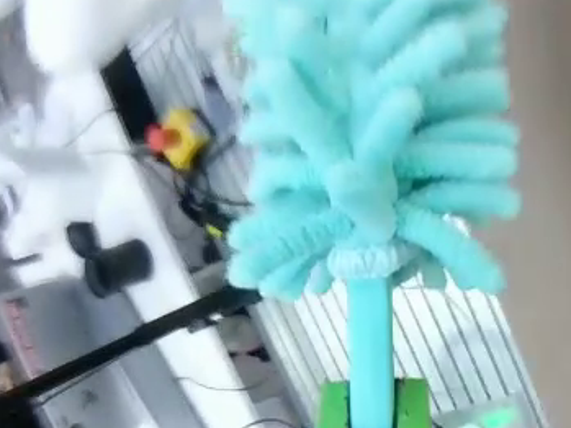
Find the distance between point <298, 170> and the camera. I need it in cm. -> 12.3
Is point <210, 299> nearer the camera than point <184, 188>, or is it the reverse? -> point <210, 299>
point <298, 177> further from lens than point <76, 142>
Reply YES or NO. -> NO.
